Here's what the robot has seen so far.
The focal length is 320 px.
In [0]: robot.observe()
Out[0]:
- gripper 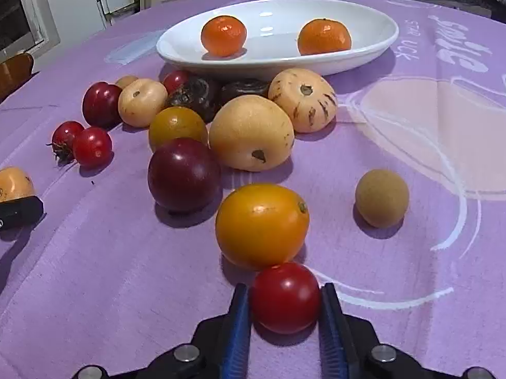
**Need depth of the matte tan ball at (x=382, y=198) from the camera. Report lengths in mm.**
about 147 millimeters

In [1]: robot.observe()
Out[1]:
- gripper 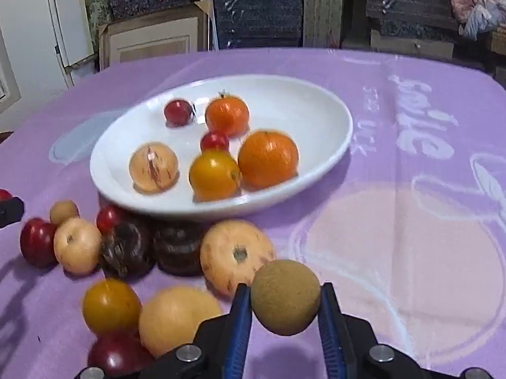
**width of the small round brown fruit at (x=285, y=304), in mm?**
about 26 millimeters

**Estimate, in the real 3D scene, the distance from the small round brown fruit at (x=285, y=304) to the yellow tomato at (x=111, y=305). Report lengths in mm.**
about 111 millimeters

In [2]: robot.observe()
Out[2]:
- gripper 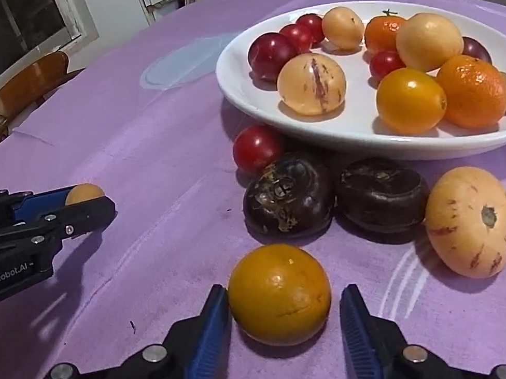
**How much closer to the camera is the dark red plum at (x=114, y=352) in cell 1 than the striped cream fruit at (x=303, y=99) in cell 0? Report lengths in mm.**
61 millimeters

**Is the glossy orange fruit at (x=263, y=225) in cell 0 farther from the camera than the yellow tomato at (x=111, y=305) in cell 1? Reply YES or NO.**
NO

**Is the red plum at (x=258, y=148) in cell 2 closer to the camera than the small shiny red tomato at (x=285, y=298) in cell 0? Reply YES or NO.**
NO

